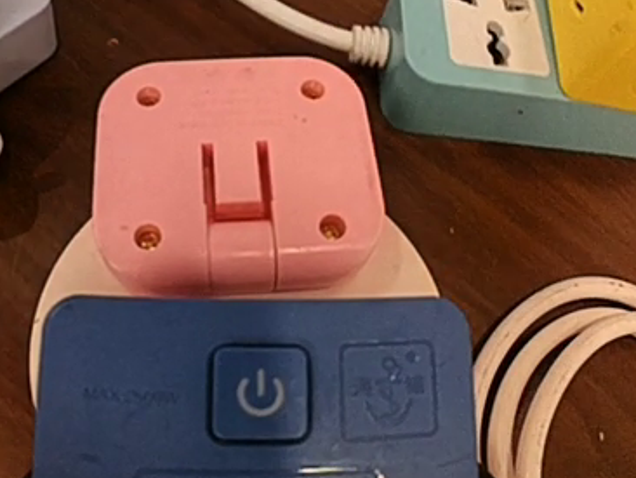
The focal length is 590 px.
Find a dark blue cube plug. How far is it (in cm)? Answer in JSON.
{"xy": [256, 431], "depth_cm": 6.6}
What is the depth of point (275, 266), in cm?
12.2
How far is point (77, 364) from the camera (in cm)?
7.0
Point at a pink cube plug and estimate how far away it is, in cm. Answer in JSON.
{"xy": [233, 171], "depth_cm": 13.0}
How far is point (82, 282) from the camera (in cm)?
12.6
